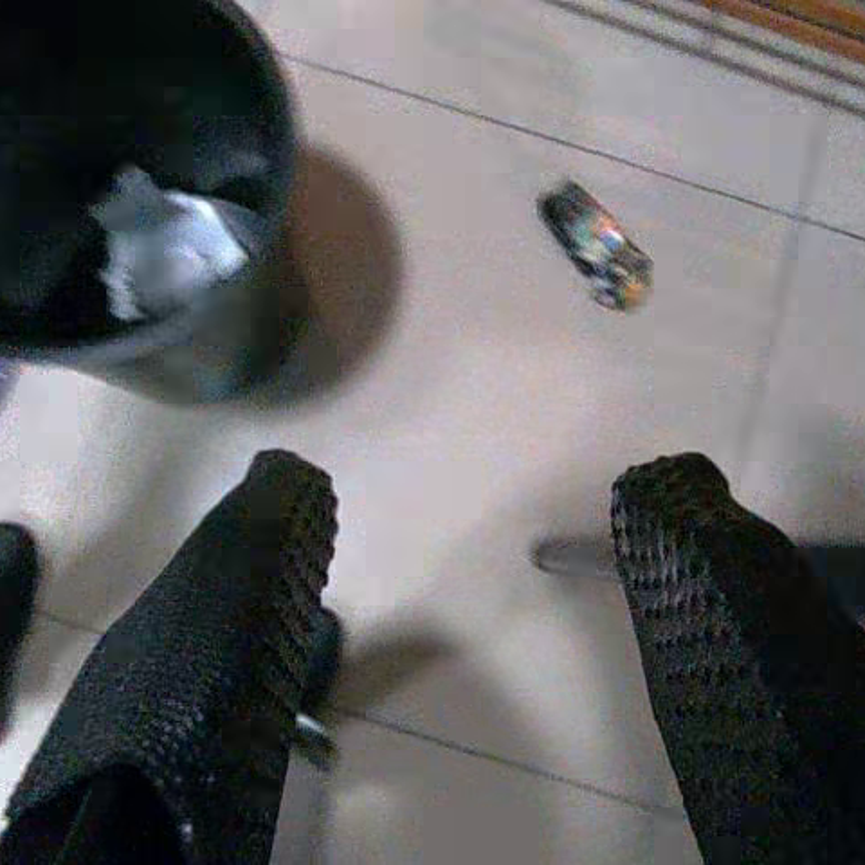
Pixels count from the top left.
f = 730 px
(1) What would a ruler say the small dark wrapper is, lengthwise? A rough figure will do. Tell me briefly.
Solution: Around 13cm long.
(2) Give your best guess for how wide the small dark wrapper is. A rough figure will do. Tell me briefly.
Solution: Somewhere near 5cm.
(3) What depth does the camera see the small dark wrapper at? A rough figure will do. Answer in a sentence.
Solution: The camera is 65cm from the small dark wrapper.
